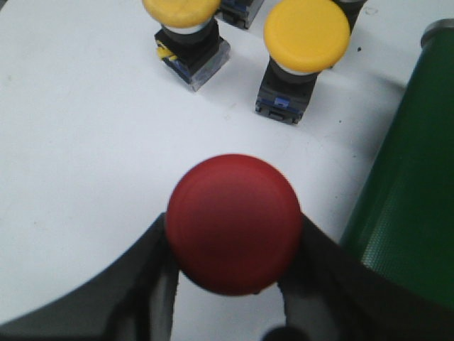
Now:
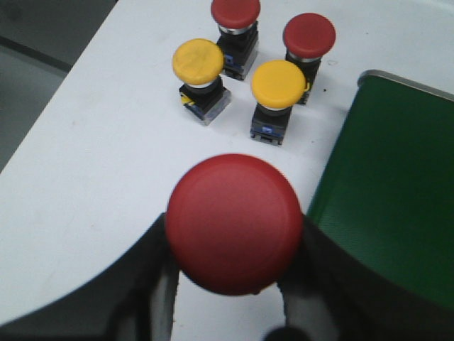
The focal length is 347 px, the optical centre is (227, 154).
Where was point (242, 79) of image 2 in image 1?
[246, 27]
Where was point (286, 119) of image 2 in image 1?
[310, 89]
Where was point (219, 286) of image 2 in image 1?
on the gripper
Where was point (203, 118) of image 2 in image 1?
[190, 80]
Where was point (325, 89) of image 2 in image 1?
[360, 48]
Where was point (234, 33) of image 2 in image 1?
out of view
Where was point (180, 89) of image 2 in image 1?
[157, 36]
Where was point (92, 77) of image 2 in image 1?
[37, 15]
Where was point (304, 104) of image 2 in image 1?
[332, 67]
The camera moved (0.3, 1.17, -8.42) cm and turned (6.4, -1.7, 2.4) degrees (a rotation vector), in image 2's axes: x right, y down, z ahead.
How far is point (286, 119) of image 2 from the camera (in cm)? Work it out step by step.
Match in image 1: (310, 89)
Lens distortion: small
Corrected for the turn = (310, 89) rotated by (-6.4, 1.7, -2.4) degrees = (318, 125)
Shift in x = 318 - 286 = 32 px
Pixels from centre = 318 - 227 = 91 px
Depth = (focal length * move right - pixels from centre * move ahead) / shift = (347 * 0.3 - 91 * (-8.42)) / 32 = (104.1 - (-766.22)) / 32 = 870.32 / 32 = 27.2 cm
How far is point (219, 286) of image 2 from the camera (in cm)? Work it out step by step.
Match in image 1: it moves with the camera, so can't triangulate
Depth ~ 9.5 cm
